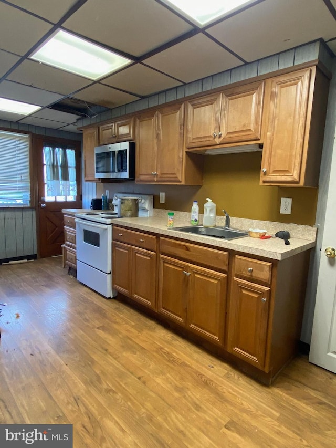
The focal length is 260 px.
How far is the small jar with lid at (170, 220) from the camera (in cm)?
242.0
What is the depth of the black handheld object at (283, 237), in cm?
197.8
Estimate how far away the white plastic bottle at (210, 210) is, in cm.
251.8
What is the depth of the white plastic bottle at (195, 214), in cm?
263.5
